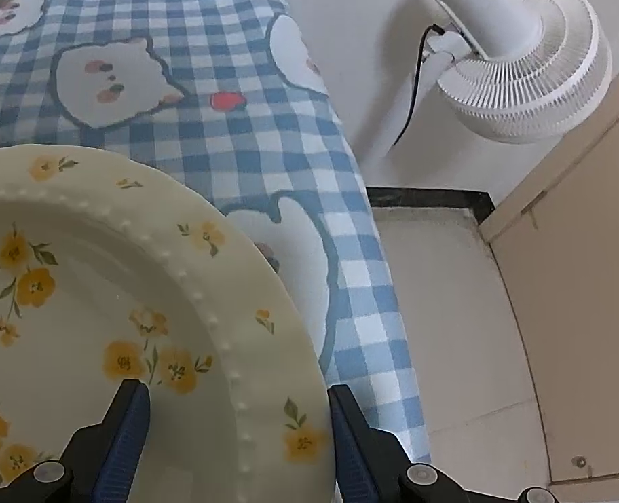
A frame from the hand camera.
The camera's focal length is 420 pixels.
how far away is the spot at (533,421) from the camera in this shot
Measure in inches.
Answer:
40.2 inches
Need to know the nearer one: the spot at (209,259) or the spot at (474,61).
Answer:
the spot at (209,259)
Please tell me the depth of the spot at (202,375) as seen from the camera. Measure in inches.
Answer:
4.3 inches
How far away does the spot at (134,224) sit from the point where this was shot? Measure in inches.
Answer:
4.6 inches
So how far away from us is the spot at (246,369) in this picture? Measure in inches.
Answer:
4.2 inches
Estimate how far the spot at (134,224) lies from the spot at (533,421) in the physical scene. Measure in inches.
Answer:
49.3 inches
How far apart, point to point, are the spot at (413,453) and the spot at (209,259)? Measure in inches.
Answer:
5.2 inches
